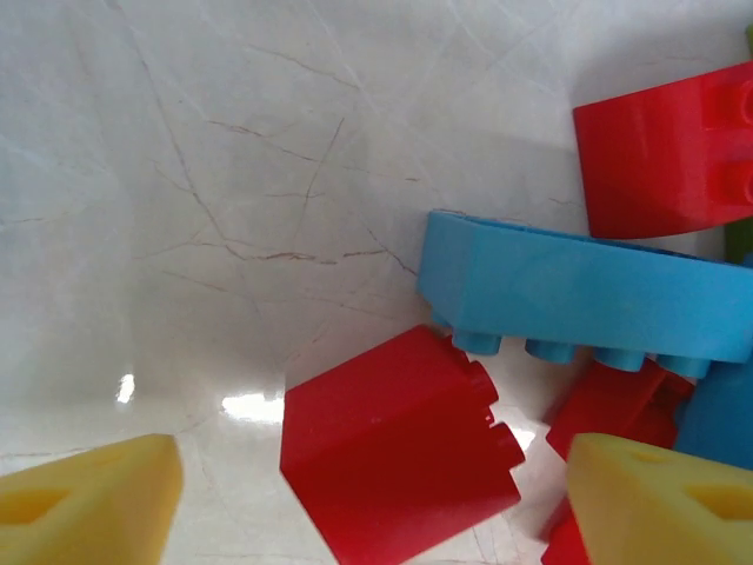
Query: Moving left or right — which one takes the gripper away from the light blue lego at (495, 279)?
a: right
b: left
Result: b: left
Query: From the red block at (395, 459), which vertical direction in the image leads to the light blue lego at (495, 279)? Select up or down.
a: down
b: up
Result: b: up
